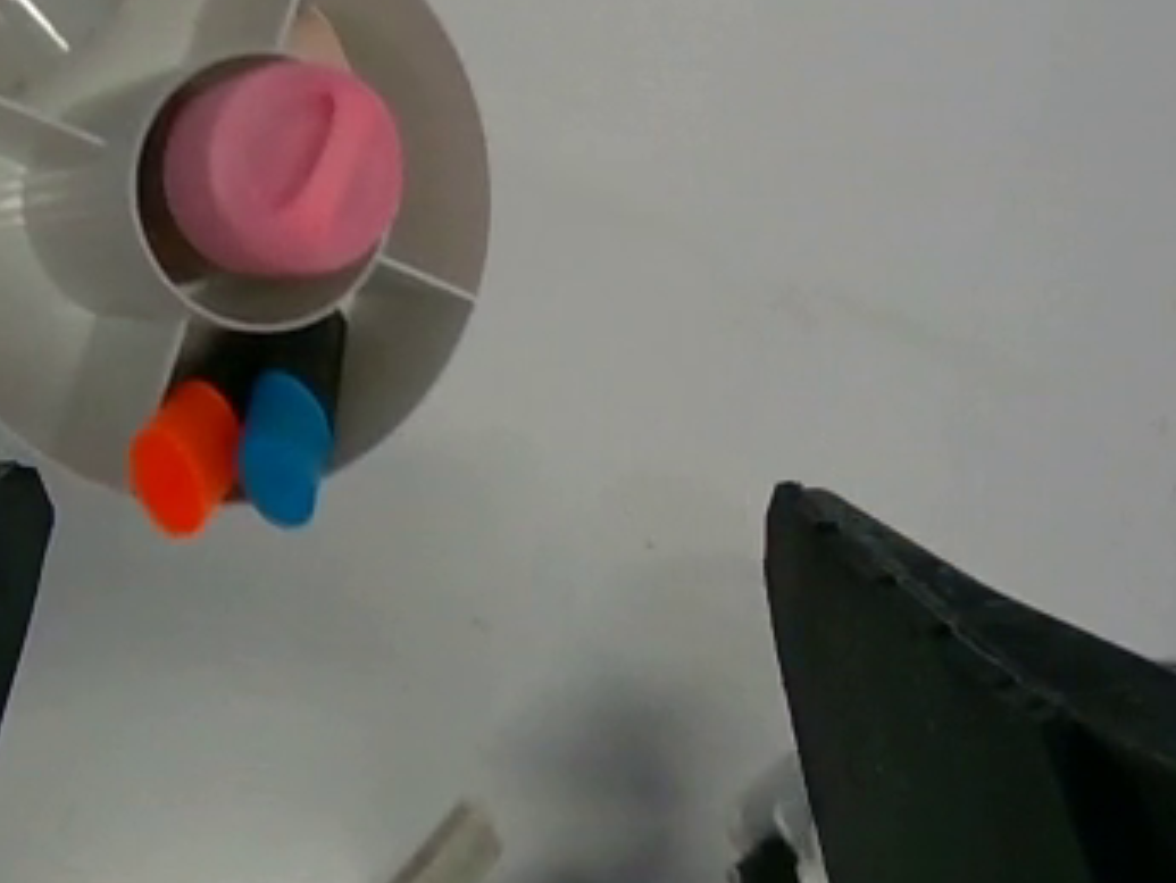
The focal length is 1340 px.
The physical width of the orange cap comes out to 31 mm.
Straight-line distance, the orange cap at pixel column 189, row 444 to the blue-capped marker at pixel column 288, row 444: 23 mm.
